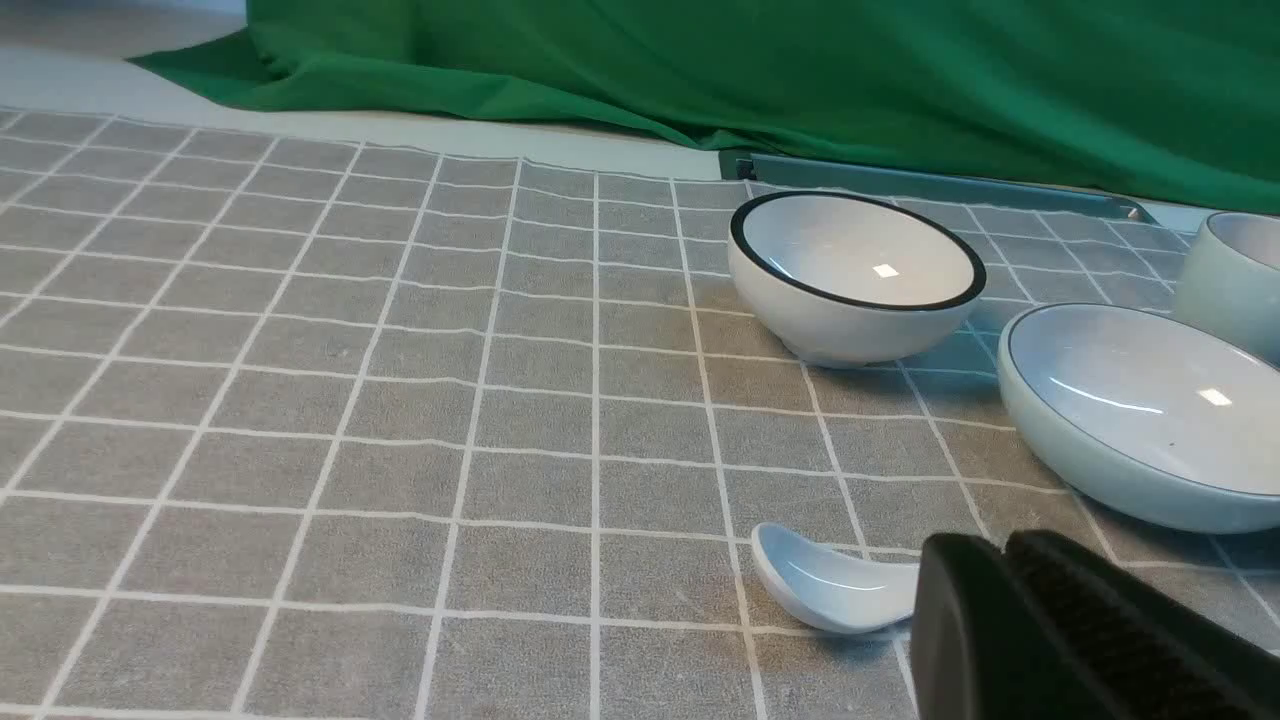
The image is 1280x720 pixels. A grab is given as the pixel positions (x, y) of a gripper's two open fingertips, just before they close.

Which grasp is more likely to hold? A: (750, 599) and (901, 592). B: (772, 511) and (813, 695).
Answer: B

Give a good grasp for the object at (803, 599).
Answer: [[814, 533], [852, 668]]

